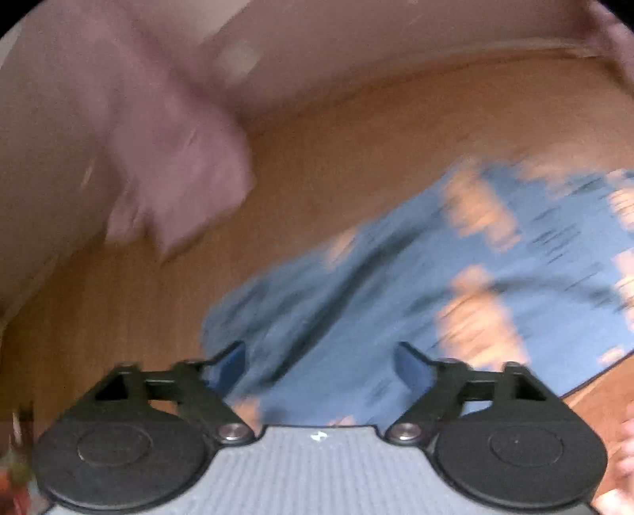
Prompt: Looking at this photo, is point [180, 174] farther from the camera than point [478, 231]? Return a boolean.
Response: true

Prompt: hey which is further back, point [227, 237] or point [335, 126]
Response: point [335, 126]

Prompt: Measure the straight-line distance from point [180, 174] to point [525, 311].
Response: about 44.3 cm

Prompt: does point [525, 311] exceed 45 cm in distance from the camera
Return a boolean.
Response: false

